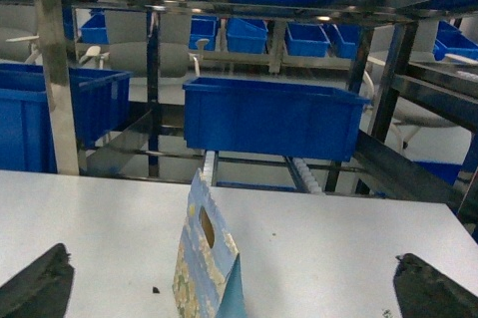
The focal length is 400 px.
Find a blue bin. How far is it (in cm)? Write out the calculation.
Pixel: (233, 115)
Edge pixels: (184, 111), (357, 125)
Span in the image = √((357 − 184)² + (125 − 111)²) = 174 px
True span ≈ 43.9 cm
Depth = focal length × true span / span in the image = 400 × 43.9 / 174 = 100.9 cm
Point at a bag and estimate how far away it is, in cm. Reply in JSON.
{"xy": [208, 286], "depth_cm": 34.1}
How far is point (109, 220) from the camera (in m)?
0.569
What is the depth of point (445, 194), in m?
0.737
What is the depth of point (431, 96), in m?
0.946
